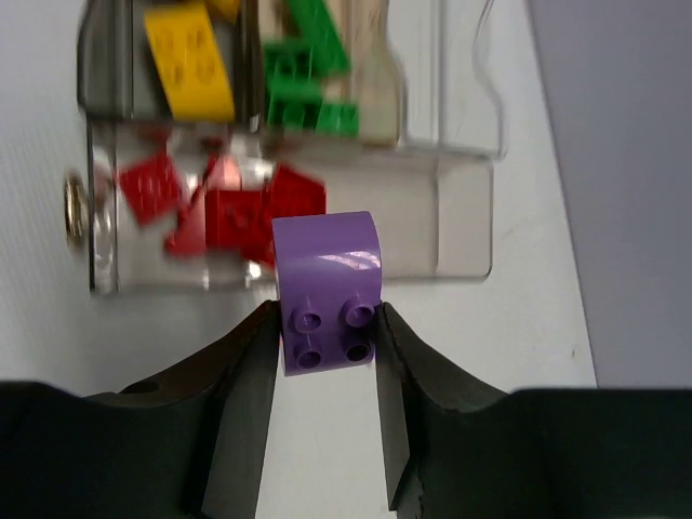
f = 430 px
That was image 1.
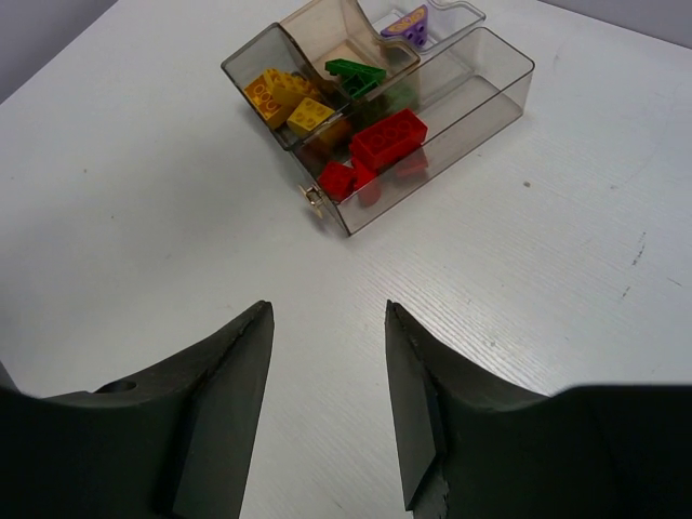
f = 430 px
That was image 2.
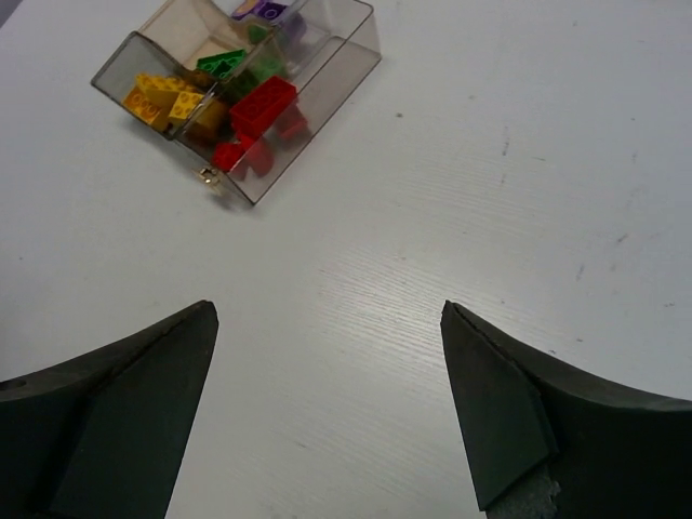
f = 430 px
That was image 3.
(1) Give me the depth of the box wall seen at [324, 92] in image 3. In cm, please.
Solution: Depth: 42.5 cm.
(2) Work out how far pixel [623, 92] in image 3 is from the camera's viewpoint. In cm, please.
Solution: About 38.5 cm.
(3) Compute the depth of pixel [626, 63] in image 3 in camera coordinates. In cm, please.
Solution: I'd say 39.5 cm.
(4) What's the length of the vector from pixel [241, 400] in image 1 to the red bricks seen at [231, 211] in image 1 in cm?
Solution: My estimate is 14.4 cm.
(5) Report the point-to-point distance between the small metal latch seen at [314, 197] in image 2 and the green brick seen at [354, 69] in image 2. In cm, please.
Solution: Roughly 16.6 cm.
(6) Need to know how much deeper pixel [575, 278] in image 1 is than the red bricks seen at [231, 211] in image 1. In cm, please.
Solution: 16.6 cm, approximately.
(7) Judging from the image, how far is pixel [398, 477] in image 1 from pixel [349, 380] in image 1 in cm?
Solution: Roughly 22.4 cm.
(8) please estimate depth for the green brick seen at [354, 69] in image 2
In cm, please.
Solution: 46.4 cm.
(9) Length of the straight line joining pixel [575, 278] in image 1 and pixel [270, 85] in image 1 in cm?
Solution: 31.2 cm
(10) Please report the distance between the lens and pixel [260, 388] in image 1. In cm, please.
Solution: Somewhere near 10.8 cm.
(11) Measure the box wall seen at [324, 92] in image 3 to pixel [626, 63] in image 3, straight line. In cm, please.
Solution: I'd say 28.8 cm.
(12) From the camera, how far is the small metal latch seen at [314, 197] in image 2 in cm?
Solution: I'd say 40.4 cm.
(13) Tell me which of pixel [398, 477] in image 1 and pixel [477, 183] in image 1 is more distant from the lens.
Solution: It would be pixel [477, 183] in image 1.
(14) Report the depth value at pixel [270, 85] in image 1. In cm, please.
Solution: It's 23.2 cm away.
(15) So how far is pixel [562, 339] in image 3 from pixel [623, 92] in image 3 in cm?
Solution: Somewhere around 24.2 cm.
